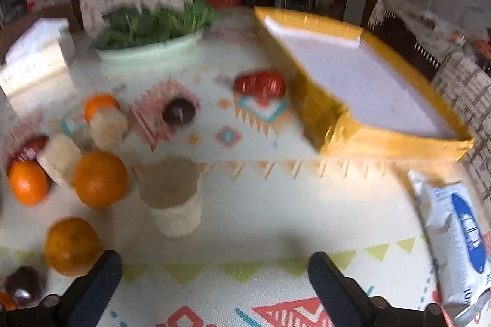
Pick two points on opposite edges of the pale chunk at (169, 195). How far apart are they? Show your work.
True span ≈ 4.3 cm
Opposite edges: (169, 157), (171, 237)
Span in the image = √((171 − 169)² + (237 − 157)²) = 80 px
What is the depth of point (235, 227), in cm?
12.9
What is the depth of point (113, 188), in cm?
12.2
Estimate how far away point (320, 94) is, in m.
0.14
